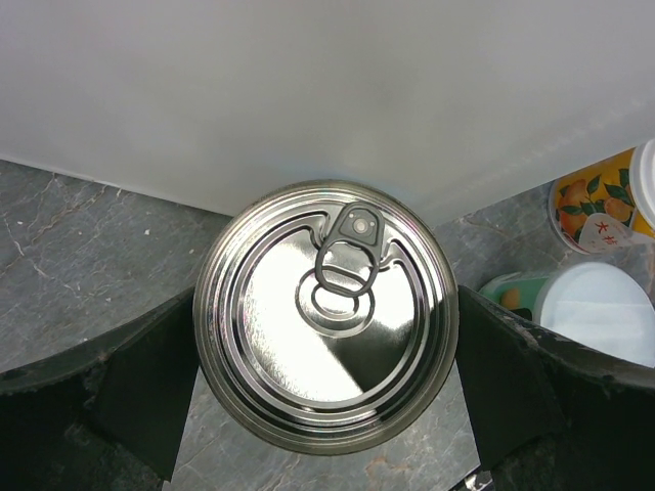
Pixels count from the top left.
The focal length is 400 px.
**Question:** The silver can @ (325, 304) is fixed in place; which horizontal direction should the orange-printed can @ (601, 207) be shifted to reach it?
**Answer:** left

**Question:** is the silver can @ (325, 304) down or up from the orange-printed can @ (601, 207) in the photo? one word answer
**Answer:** down

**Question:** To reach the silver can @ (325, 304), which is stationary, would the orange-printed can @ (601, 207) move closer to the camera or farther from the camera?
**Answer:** closer

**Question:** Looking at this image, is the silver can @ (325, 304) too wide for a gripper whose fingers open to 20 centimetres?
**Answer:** no

